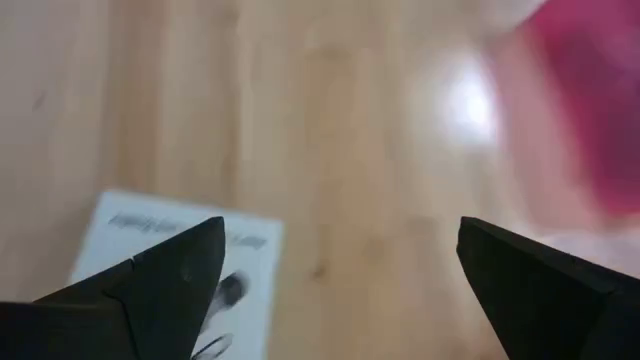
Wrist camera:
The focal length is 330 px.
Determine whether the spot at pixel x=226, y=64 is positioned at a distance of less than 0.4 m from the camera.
Yes
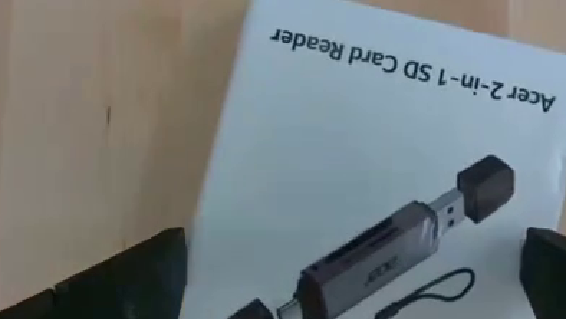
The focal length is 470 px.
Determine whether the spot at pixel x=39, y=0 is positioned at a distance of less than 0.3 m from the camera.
Yes
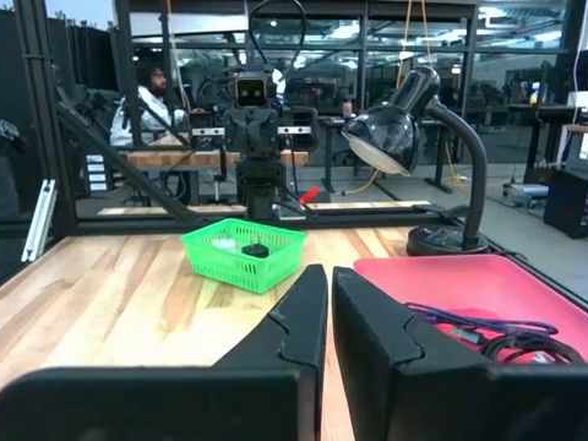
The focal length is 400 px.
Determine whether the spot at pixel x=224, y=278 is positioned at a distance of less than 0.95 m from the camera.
Yes
